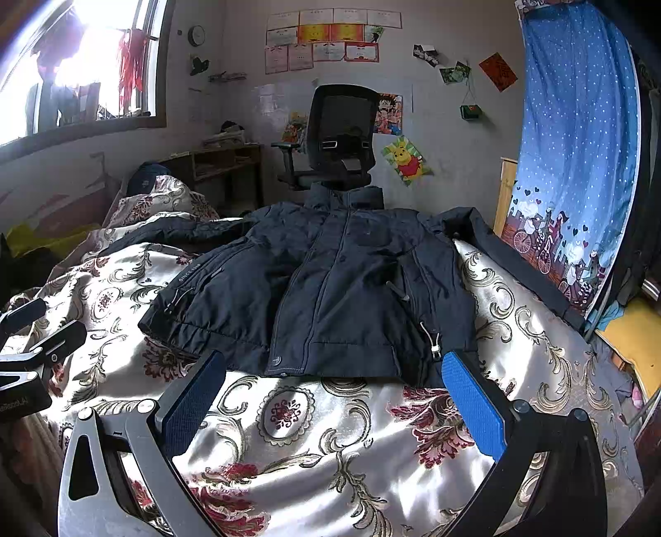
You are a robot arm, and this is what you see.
<question>From the camera's point of view, is the point at <483, 420> or the point at <164, 134> farther away?</question>
<answer>the point at <164, 134></answer>
<question>From the camera's point of view, is the point at <499, 124> or the point at <180, 288> farther away?</question>
<answer>the point at <499, 124></answer>
<question>From the camera's point of view, is the point at <340, 149> or the point at <236, 205> farther away?</question>
<answer>the point at <236, 205></answer>
<question>From this vantage point, how far off is the point at <519, 216>?</question>
<answer>88.4 centimetres</answer>
<question>Q: distance between the point at <164, 134> and the point at <483, 420>?</question>
<answer>179.8 centimetres</answer>
